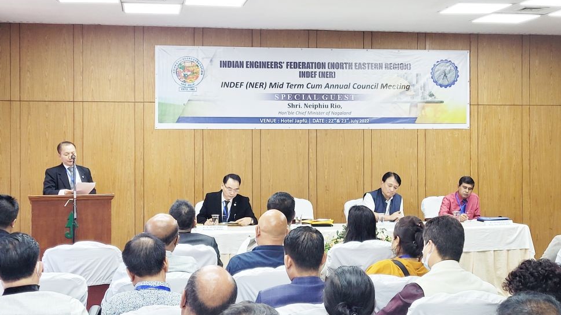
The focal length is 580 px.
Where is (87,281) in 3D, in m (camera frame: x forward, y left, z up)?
(4.27, 1.41, -0.91)

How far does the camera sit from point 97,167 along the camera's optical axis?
767 centimetres

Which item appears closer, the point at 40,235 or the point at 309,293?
the point at 309,293

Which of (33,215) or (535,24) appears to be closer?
(33,215)

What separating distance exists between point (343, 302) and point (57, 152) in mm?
6249

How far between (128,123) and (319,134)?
261 centimetres

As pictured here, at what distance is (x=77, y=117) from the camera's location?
763 cm

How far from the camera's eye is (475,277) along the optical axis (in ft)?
9.59

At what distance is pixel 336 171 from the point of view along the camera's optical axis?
27.2ft

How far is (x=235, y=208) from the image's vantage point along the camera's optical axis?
691 cm

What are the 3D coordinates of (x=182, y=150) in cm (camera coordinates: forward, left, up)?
(787, 133, 10)

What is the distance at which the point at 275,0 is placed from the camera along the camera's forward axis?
637 cm

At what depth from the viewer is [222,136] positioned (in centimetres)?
797

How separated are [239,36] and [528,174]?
473cm

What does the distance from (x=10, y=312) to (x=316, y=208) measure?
6.01m

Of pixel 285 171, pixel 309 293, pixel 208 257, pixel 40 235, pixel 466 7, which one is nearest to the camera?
pixel 309 293

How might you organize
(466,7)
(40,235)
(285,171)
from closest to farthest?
(40,235) < (466,7) < (285,171)

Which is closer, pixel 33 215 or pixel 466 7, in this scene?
pixel 33 215

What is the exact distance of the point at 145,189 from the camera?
307 inches

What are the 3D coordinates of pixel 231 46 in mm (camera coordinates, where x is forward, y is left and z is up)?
(7950, 671, 1512)

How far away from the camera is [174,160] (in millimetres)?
7859

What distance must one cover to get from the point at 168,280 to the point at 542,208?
731 centimetres

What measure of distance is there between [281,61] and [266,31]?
46 centimetres
